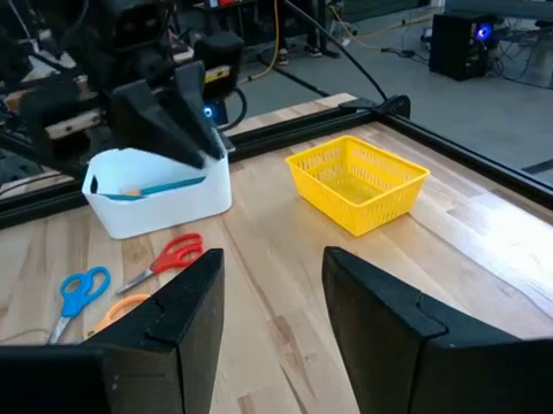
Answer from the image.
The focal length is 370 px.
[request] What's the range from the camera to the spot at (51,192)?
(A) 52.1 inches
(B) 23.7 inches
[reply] (B) 23.7 inches
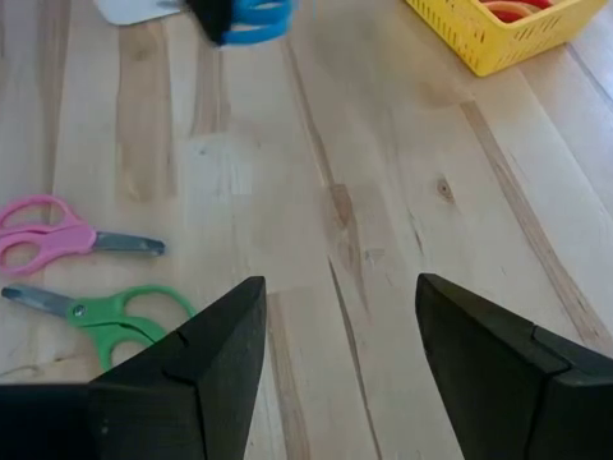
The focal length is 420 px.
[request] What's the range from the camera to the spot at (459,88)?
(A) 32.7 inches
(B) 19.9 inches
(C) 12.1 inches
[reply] (C) 12.1 inches
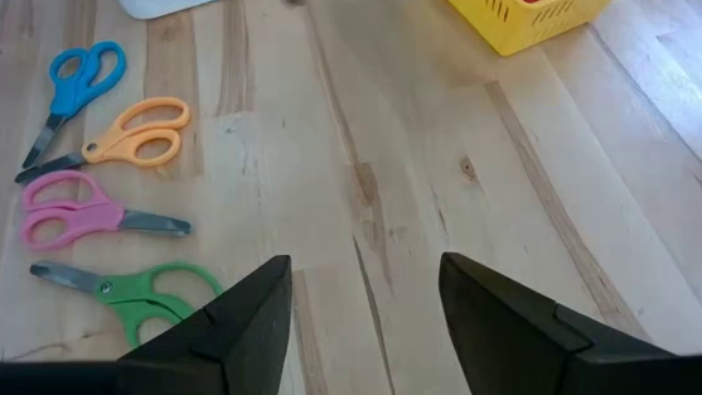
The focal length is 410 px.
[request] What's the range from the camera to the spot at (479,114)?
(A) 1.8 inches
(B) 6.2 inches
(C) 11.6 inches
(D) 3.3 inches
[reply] (C) 11.6 inches
